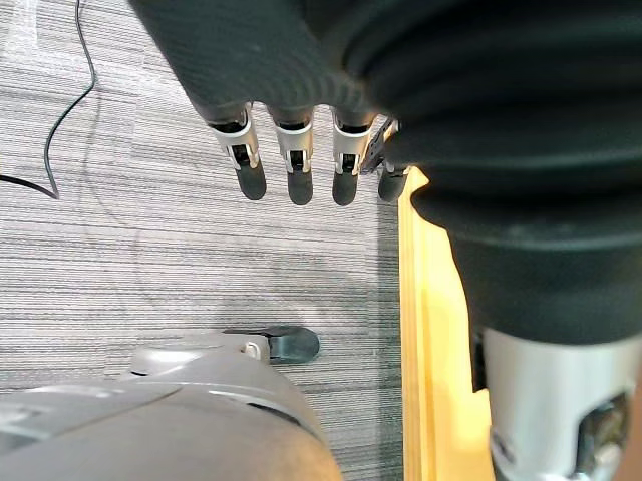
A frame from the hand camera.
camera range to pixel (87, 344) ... 489 mm
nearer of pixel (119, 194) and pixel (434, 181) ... pixel (434, 181)
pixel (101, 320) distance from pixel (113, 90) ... 426 mm
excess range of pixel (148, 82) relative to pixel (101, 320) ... 97 mm
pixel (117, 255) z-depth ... 525 mm
